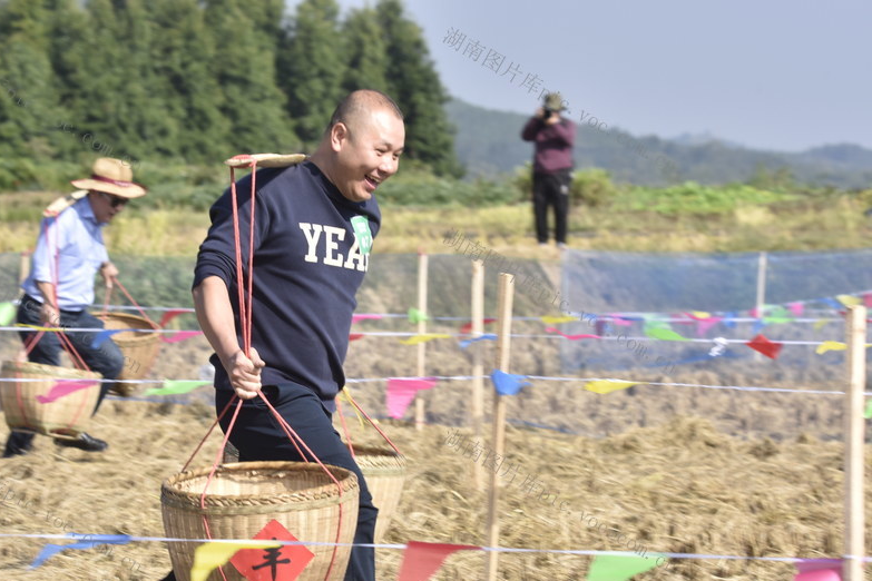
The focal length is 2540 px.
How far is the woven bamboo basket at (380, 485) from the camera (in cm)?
946.1
